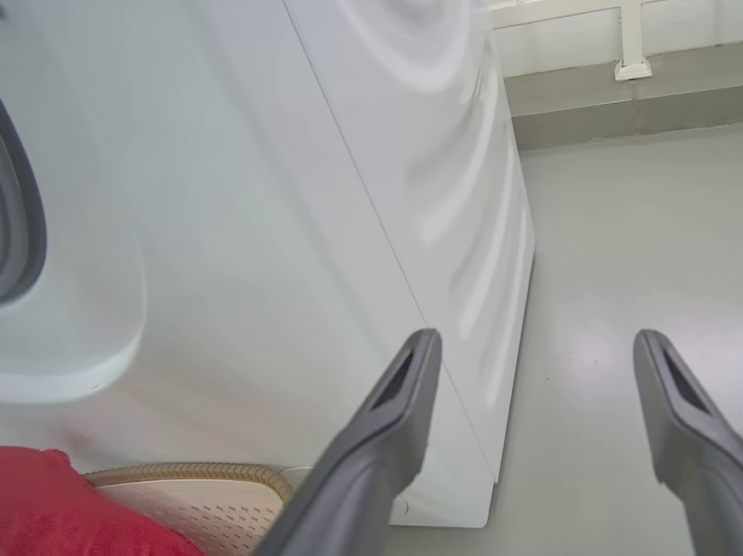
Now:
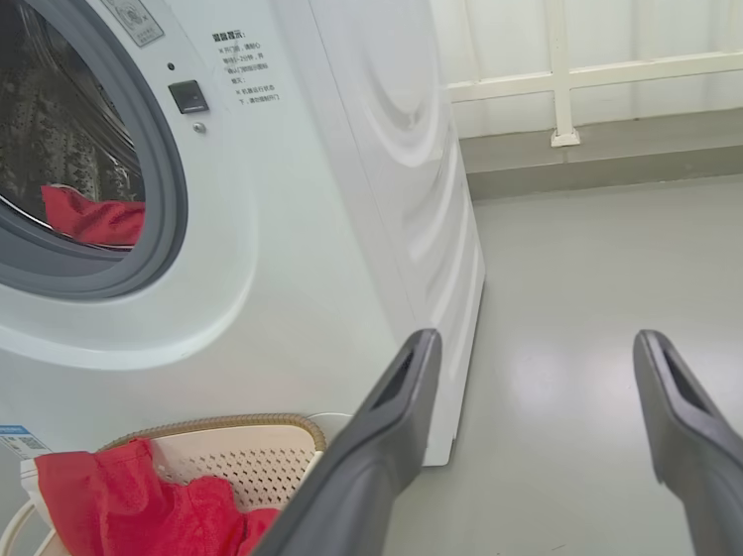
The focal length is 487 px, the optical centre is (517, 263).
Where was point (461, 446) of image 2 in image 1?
[504, 490]
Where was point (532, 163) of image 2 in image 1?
[592, 101]
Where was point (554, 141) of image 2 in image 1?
[618, 73]
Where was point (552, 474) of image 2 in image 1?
[640, 548]
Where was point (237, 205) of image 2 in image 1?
[96, 158]
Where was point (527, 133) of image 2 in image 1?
[585, 67]
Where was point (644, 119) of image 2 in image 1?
[729, 45]
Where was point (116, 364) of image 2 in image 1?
[22, 393]
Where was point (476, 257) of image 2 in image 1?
[524, 224]
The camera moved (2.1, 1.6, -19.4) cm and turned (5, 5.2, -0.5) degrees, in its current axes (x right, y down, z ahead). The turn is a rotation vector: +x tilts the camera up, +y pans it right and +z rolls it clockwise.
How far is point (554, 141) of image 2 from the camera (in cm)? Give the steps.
Same point in image 1: (618, 73)
Lens distortion: small
Corrected for the turn = (618, 73) rotated by (-5, -5.2, 0.5) degrees = (572, 123)
Shift in x = 572 - 554 = 18 px
Pixels from centre = 572 - 517 = 55 px
Depth = (focal length × move right - pixels from centre × move ahead) / shift = (487 × 2.1 - 55 × (-19.4)) / 18 = (1022.7 - (-1067)) / 18 = 2089.7 / 18 = 116.1 cm
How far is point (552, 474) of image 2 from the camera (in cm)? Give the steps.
Same point in image 1: (640, 548)
Lens distortion: small
Corrected for the turn = (640, 548) rotated by (-5, -5.2, 0.5) degrees = (597, 603)
Shift in y = 603 - 474 = 129 px
Pixels from centre = 603 - 263 = 340 px
Depth = (focal length × move down - pixels from centre × move ahead) / shift = (487 × 1.6 - 340 × (-19.4)) / 129 = (779.2 - (-6596)) / 129 = 7375.2 / 129 = 57.2 cm
